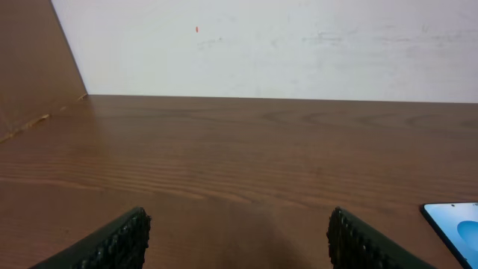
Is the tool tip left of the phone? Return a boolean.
True
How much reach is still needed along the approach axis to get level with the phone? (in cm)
13.9 centimeters from the fingertips.
